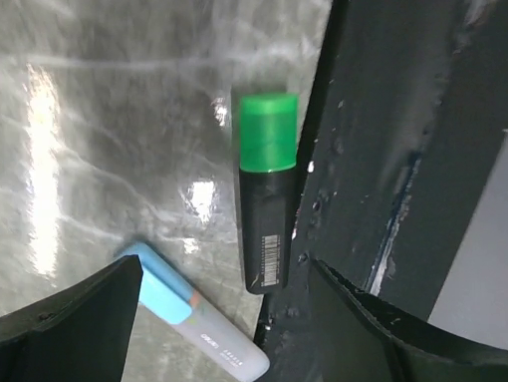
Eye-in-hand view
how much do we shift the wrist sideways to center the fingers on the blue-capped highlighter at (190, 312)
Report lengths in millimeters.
20 millimeters left
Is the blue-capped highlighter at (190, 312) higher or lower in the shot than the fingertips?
lower
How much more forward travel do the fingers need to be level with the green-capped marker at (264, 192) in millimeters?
~44 millimeters
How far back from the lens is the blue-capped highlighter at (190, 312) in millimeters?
~201 millimeters
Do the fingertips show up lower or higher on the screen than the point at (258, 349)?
higher
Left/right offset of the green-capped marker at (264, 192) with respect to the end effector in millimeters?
17 millimeters right
